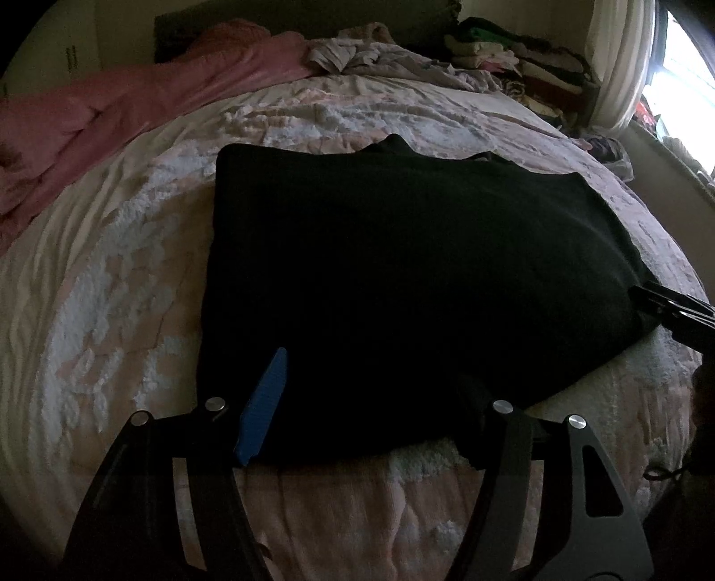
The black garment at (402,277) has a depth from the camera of 13.3 cm.
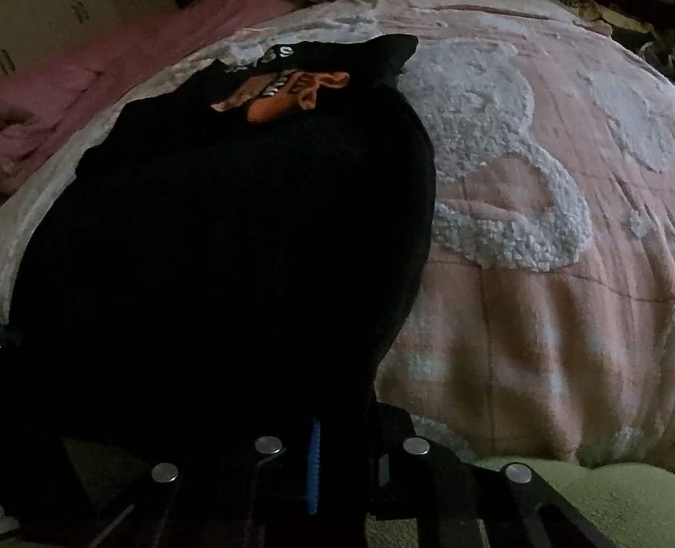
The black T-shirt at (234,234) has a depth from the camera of 16.3 cm.
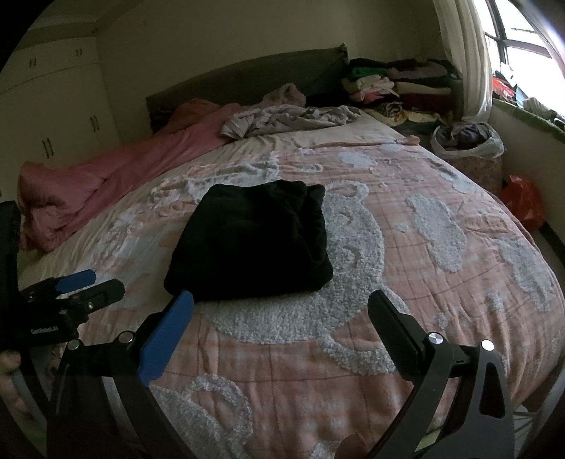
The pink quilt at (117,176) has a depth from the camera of 79.2 cm.
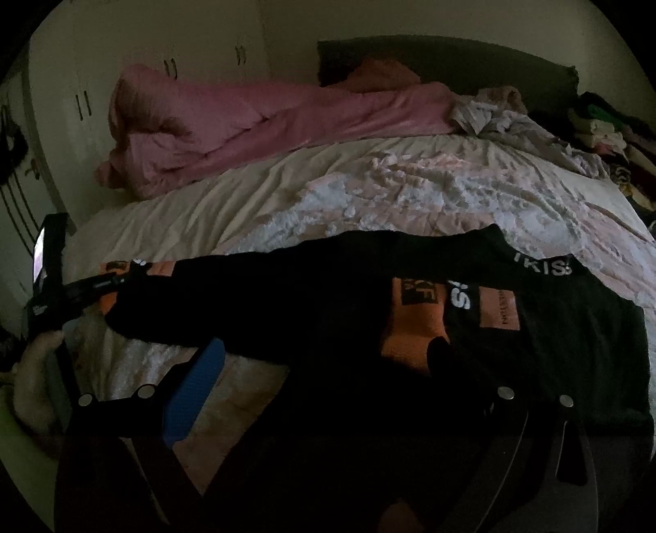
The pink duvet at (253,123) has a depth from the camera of 66.0 cm.
